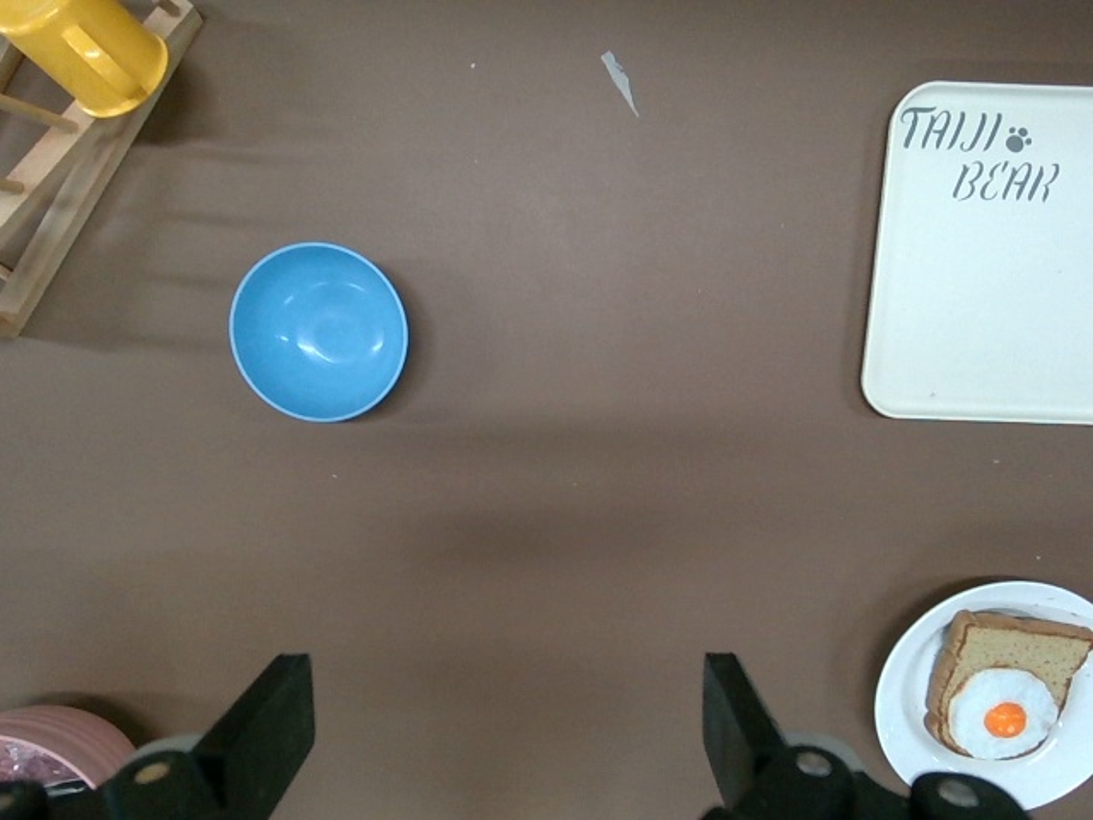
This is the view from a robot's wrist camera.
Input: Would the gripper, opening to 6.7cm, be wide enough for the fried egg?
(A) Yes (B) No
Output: B
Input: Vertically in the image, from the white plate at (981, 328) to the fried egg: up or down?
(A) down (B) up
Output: A
